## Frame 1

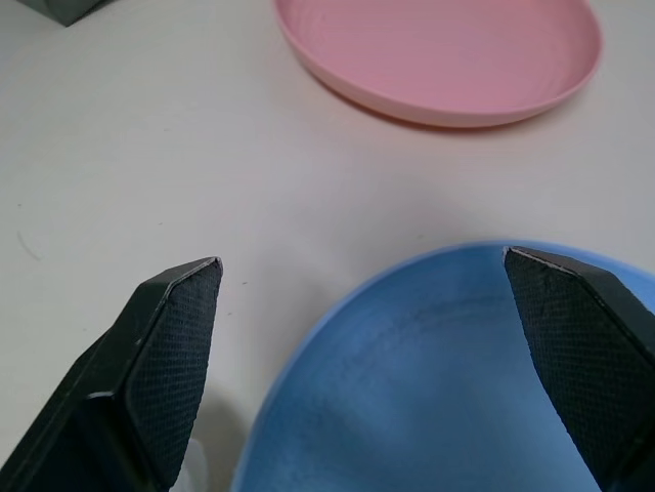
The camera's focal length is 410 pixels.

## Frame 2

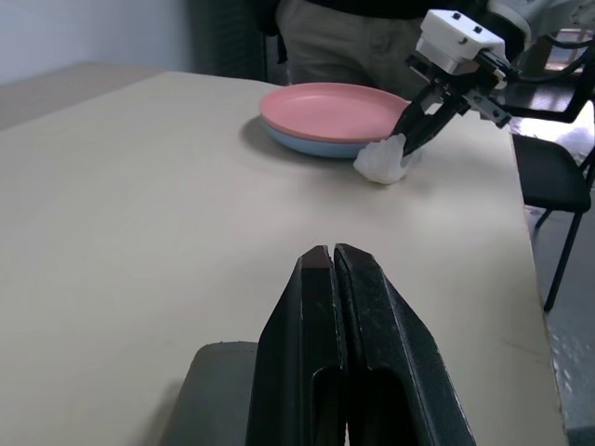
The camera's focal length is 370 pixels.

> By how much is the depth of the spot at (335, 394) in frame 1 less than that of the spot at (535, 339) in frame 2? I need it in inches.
3.2 inches
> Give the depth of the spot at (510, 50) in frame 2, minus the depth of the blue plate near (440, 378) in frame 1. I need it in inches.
6.3 inches
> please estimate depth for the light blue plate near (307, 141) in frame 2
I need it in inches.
14.6 inches
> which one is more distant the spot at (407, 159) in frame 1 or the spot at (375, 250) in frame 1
the spot at (407, 159) in frame 1
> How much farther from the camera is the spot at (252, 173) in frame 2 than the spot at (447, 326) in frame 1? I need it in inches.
8.6 inches
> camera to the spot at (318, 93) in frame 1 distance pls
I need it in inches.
9.3 inches
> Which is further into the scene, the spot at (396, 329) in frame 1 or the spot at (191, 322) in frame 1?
the spot at (396, 329) in frame 1
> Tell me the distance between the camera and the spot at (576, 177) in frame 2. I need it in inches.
35.9 inches
